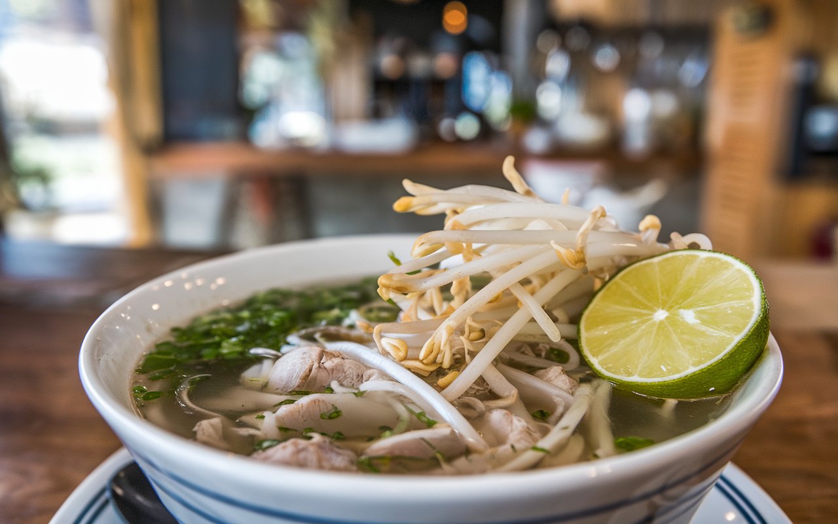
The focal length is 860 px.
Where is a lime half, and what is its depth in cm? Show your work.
Position in the image: (676, 325)
Edges: (579, 344), (766, 308)
Size in the image = sqrt((766 - 579)^2 + (344 - 308)^2) = 190 px
Real size ≈ 5.8 cm
Depth = focal length * real size / size in the image = 860 * 5.8 / 190 = 26.3 cm
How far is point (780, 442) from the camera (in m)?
0.301
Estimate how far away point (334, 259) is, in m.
0.366
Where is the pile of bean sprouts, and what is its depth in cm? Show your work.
Position in the image: (502, 308)
Edges: (395, 392), (602, 207)
Size in the image = sqrt((602 - 395)^2 + (392 - 207)^2) = 278 px
Real size ≈ 8.9 cm
Depth = focal length * real size / size in the image = 860 * 8.9 / 278 = 27.5 cm
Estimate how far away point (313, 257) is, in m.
0.361
